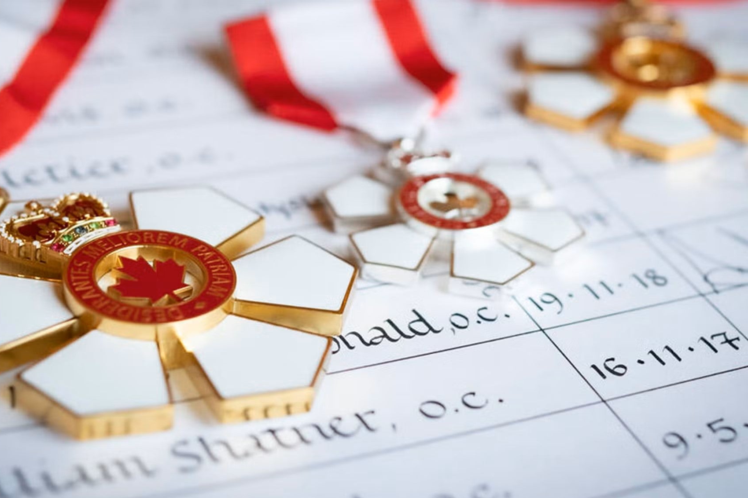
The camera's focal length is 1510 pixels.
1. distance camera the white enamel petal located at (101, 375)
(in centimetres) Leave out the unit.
19.3
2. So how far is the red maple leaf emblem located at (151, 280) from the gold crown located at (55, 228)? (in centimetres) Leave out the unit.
1.7
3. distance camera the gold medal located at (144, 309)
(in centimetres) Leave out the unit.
19.9
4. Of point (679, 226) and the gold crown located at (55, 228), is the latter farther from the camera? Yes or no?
no
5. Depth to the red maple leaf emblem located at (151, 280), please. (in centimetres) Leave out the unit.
20.5
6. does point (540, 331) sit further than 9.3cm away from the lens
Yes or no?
yes
